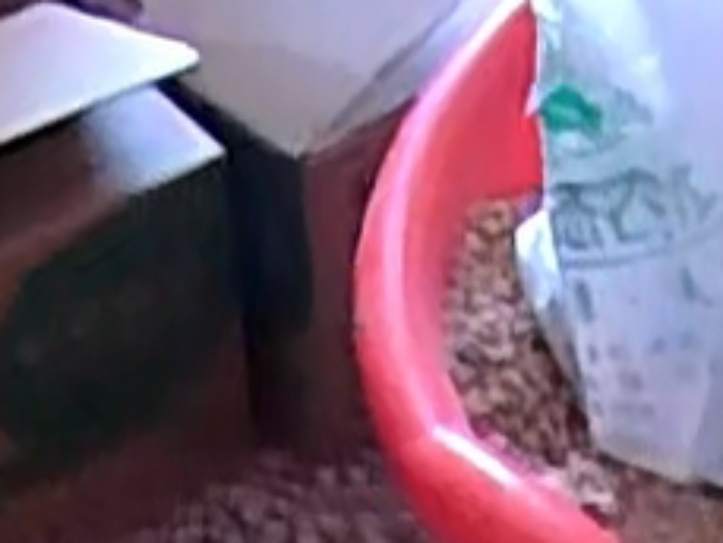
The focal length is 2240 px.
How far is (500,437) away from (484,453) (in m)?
0.028

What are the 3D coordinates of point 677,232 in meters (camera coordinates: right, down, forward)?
(0.119, -0.015, 0.843)

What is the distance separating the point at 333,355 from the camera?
1.374 metres

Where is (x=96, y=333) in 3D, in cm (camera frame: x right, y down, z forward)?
(-14.7, 3.4, 124.4)

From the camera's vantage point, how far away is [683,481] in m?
0.859

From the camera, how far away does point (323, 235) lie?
1.321 metres

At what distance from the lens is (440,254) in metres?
1.055

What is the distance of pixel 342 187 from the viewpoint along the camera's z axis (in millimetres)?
1269

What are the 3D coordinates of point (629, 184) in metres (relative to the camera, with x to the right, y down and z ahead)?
(0.102, -0.033, 0.850)

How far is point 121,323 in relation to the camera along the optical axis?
125.4 centimetres

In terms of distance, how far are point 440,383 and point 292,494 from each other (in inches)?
17.30

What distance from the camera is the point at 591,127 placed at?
2.781 ft

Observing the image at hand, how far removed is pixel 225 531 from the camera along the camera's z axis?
1324mm

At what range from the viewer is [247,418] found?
1.330 metres
